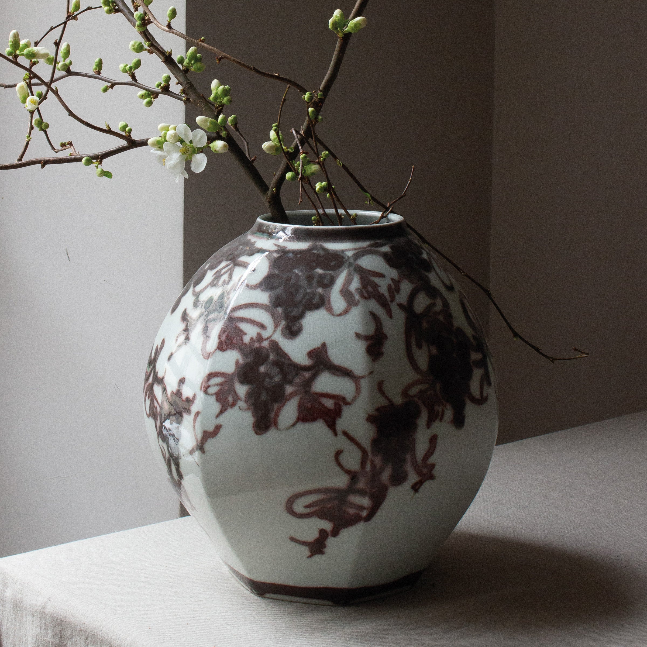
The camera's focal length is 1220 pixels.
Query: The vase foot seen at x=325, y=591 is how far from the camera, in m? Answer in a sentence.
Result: The vase foot seen at x=325, y=591 lies at roughly 0.955 m from the camera.
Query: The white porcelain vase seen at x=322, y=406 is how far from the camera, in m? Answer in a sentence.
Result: The white porcelain vase seen at x=322, y=406 lies at roughly 0.880 m from the camera.
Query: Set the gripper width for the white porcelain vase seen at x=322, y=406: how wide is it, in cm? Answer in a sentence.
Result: The width of the white porcelain vase seen at x=322, y=406 is 29.2 cm.
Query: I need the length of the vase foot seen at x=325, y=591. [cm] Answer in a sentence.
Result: End to end, the vase foot seen at x=325, y=591 spans about 14.1 cm.
